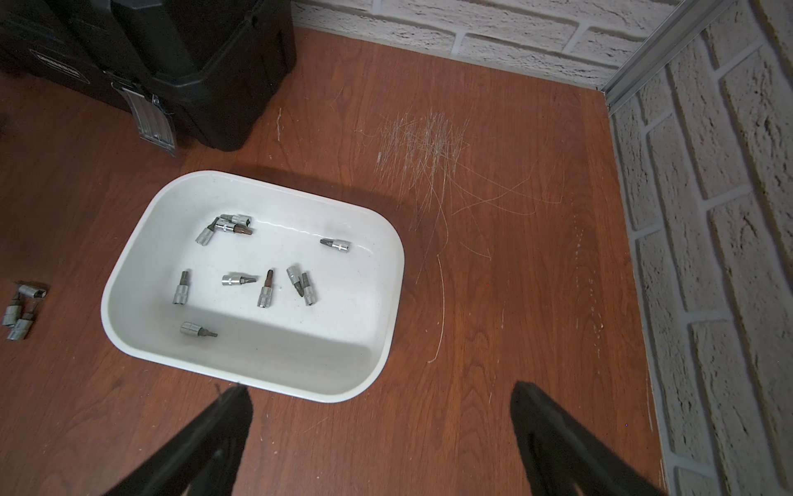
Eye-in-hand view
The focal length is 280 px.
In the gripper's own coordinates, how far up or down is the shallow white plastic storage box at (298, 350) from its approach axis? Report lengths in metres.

0.132 metres down

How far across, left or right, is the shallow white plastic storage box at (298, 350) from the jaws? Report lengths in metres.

0.089 metres left

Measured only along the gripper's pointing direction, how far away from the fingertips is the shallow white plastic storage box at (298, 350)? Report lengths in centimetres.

14.8 centimetres

